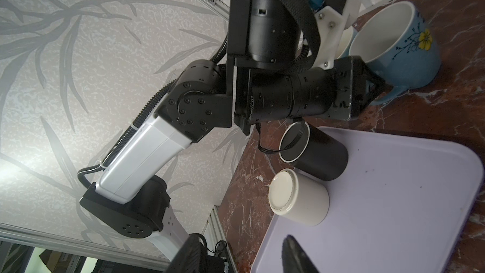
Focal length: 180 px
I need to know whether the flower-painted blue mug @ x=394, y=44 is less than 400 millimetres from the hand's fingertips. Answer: yes
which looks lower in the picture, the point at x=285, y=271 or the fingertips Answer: the point at x=285, y=271
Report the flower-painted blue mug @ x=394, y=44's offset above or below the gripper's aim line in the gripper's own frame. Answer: up 84 millimetres
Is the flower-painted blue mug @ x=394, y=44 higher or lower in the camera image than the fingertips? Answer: higher
